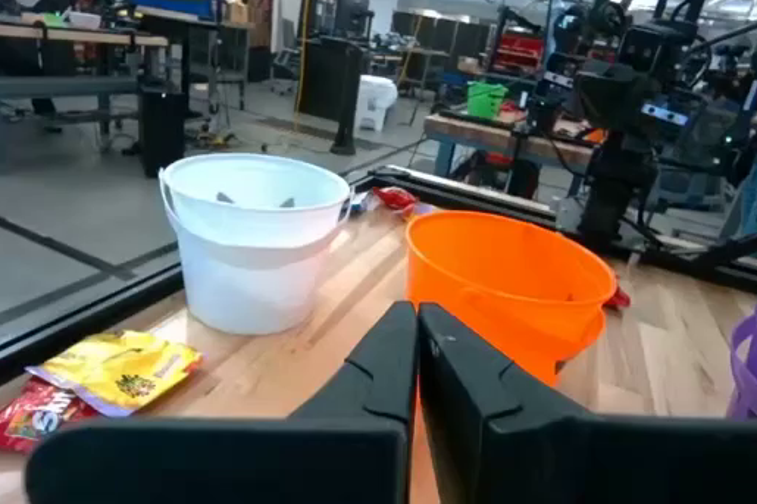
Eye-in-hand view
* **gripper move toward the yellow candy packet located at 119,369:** left 17.8 cm; down 12.6 cm; forward 16.4 cm
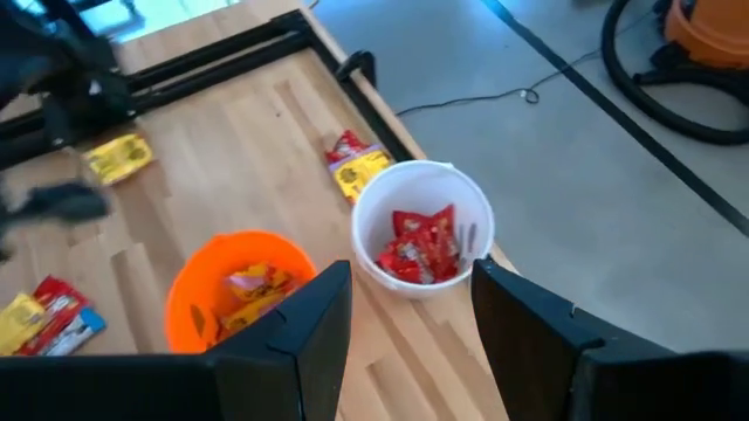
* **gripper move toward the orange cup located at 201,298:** left 20.4 cm; down 17.6 cm; forward 25.0 cm
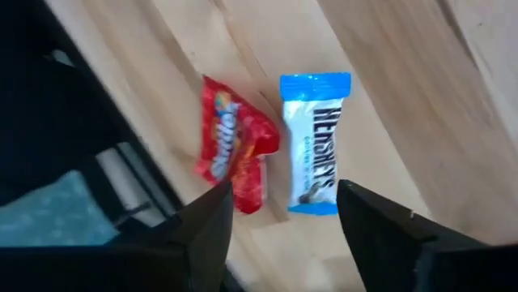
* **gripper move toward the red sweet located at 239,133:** left 2.6 cm; up 0.6 cm; forward 5.9 cm
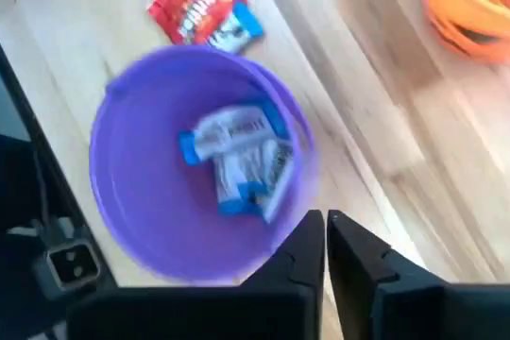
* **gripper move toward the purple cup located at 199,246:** left 8.2 cm; down 7.4 cm; forward 9.2 cm
